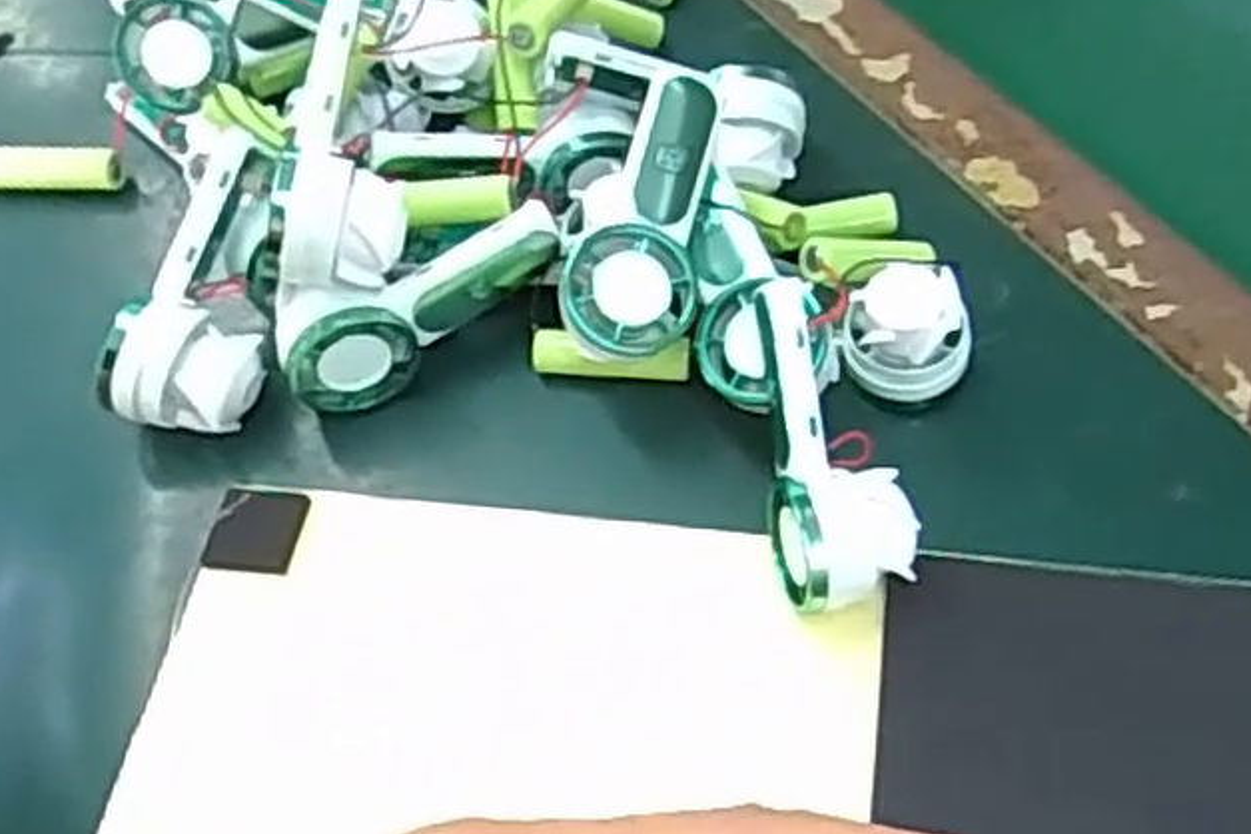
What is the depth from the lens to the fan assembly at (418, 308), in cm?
43.2
